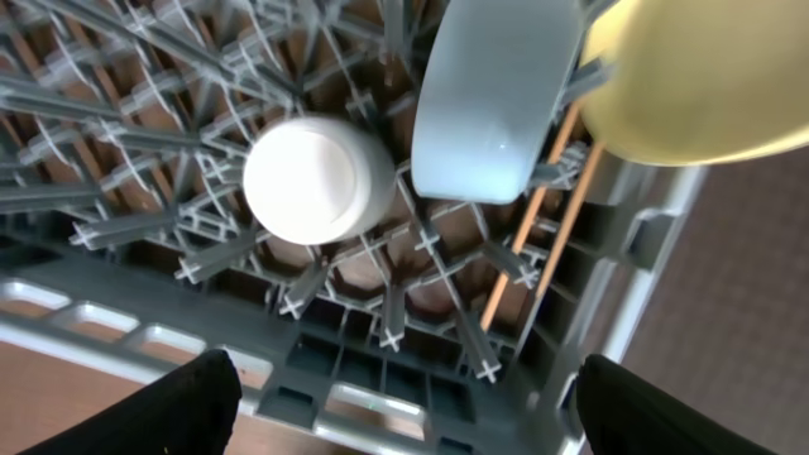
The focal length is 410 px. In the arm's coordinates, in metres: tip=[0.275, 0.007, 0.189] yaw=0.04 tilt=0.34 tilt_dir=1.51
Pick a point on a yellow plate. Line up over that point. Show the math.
Yellow plate: at (700, 103)
Going straight down, the gripper lands at: (396, 242)
Error right in the picture ≈ 0.139 m
Error up in the picture ≈ 0.081 m
Picture right, in the arm's axes = (cos(yaw), sin(yaw)) = (cos(0.04), sin(0.04)) = (0.999, 0.040)
Picture up, in the arm's axes = (-sin(yaw), cos(yaw)) = (-0.040, 0.999)
Move = error right × picture right + error up × picture up = 0.139 × (0.999, 0.040) + 0.081 × (-0.040, 0.999) = (0.136, 0.086) m
Goal = tip + move = (0.275, 0.007) + (0.136, 0.086) = (0.411, 0.093) m
Distance to move = √(0.136² + 0.086²) = 0.161 m
Lined up already (within 0.02 m)? 0.161 ≥ 0.02, so no
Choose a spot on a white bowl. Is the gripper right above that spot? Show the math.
White bowl: at (319, 166)
Going straight down, the gripper lands at: (396, 242)
Error right in the picture ≈ -0.034 m
Error up in the picture ≈ 0.049 m
Picture right, in the arm's axes = (cos(yaw), sin(yaw)) = (cos(0.04), sin(0.04)) = (0.999, 0.040)
Picture up, in the arm's axes = (-sin(yaw), cos(yaw)) = (-0.040, 0.999)
Move = error right × picture right + error up × picture up = -0.034 × (0.999, 0.040) + 0.049 × (-0.040, 0.999) = (-0.036, 0.048) m
Goal = tip + move = (0.275, 0.007) + (-0.036, 0.048) = (0.239, 0.055) m
Distance to move = √((-0.036)² + 0.048²) = 0.060 m
Lined up (within 0.02 m)? 0.060 ≥ 0.02, so no
